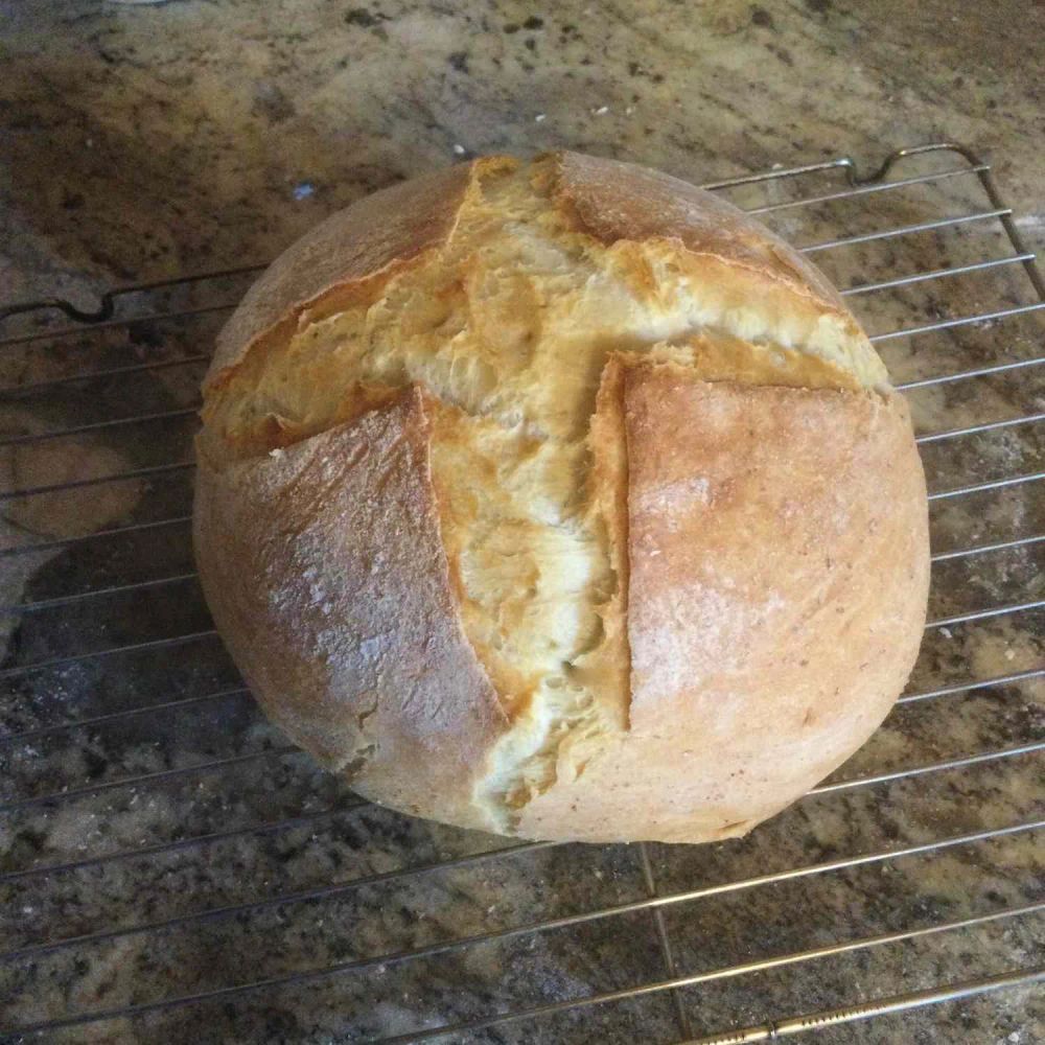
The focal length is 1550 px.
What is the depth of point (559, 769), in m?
0.447
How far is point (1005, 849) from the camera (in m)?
0.542
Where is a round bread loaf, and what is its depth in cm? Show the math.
Pixel: (560, 508)
Edge pixels: (221, 346), (910, 665)
Size in pixels = sqrt((910 - 221)^2 + (665 - 346)^2) = 759 px
True size ≈ 22.0 cm
Depth = focal length * true size / size in pixels = 1550 * 22.0 / 759 = 44.9 cm
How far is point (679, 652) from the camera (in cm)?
43.5
